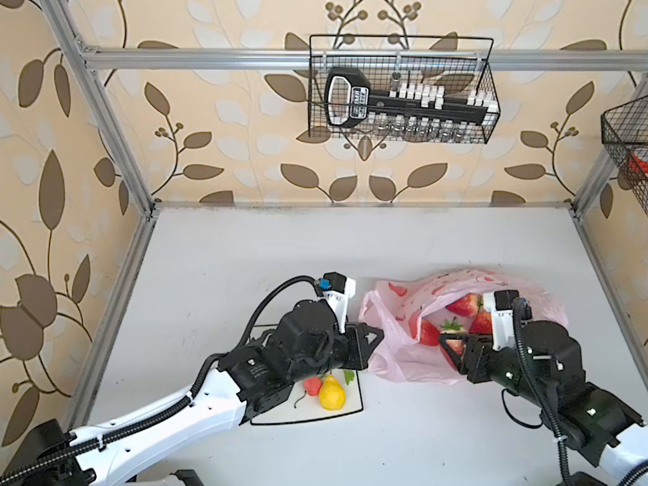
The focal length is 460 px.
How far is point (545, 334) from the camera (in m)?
0.600
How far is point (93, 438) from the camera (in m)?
0.444
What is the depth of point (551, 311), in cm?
66.0
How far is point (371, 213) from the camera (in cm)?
123.2
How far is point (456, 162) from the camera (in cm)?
116.4
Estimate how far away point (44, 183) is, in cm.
85.3
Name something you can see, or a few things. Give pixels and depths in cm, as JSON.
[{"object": "black test tube rack", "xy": [407, 109], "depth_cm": 86.6}]
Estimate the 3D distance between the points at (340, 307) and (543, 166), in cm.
77.1
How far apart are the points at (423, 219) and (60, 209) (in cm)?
85.0
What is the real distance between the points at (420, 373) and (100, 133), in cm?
89.3
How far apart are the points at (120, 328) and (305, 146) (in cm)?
59.4
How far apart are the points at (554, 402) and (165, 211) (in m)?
1.032
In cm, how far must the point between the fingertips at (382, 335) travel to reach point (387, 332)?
1.3
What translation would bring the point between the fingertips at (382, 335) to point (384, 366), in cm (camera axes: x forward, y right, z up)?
-0.8, 0.3, -5.1
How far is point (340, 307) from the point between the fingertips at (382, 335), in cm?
11.0
